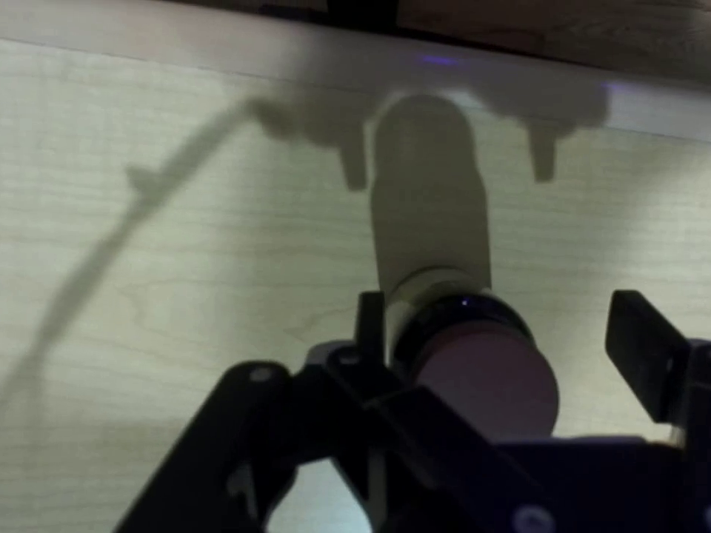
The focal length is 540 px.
Of the bottle at 487,377 and the point at 80,92, the one in front from the camera's view is the bottle at 487,377.
Measured from the camera, the point at 373,233 is 0.225m away.
In this image, the depth of the point at 530,263 is roughly 0.225m.
The depth of the point at 57,318 is 0.232m.
The depth at the point at 499,75 is 0.216m.
The distance from the camera to the point at 495,402 comes out to 0.127m.
